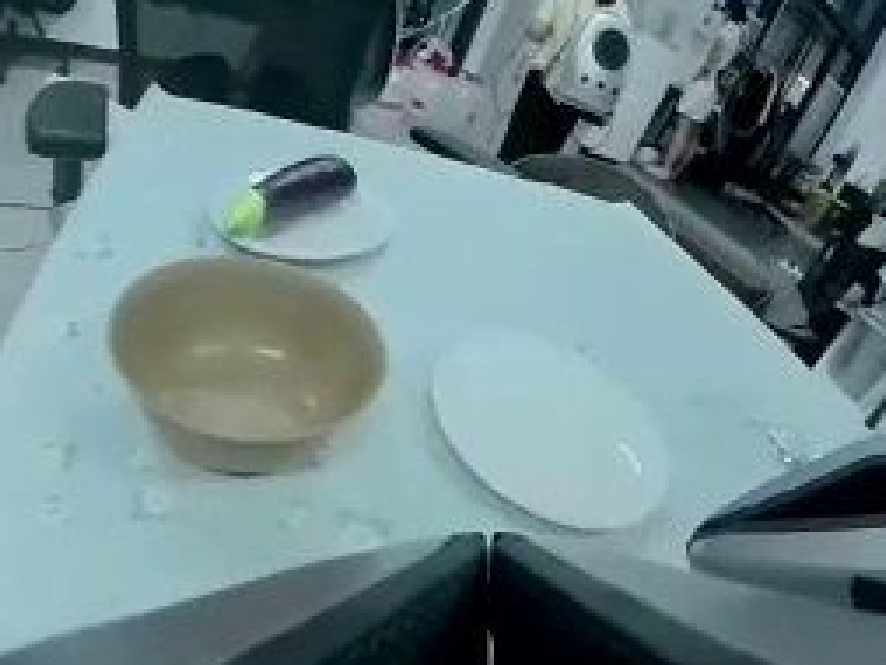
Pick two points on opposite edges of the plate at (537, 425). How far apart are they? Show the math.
Physical size ≈ 14.8 cm
Opposite edges: (446, 358), (654, 506)
Apparent size = √((654 − 446)² + (506 − 358)²) = 255 px
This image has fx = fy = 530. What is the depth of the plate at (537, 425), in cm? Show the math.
Distance = focal length × physical size ÷ apparent size = 530 × 14.8 ÷ 255 = 30.8 cm
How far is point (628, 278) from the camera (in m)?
0.574
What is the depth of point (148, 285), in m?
0.212
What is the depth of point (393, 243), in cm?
43.4
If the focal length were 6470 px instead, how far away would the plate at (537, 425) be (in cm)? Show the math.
Distance = focal length × physical size ÷ apparent size = 6470 × 14.8 ÷ 255 = 375.5 cm
